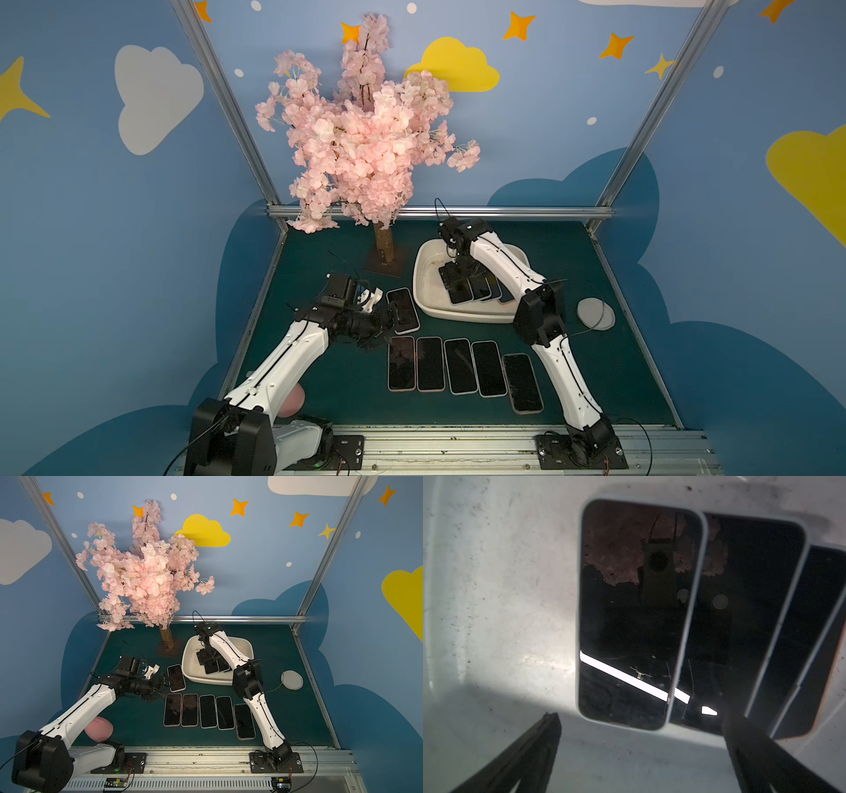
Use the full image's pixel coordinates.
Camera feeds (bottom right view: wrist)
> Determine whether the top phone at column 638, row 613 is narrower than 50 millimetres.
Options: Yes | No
No
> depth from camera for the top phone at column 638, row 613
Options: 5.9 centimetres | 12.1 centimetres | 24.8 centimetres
12.1 centimetres
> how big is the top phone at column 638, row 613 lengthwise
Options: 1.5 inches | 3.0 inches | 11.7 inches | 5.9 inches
5.9 inches
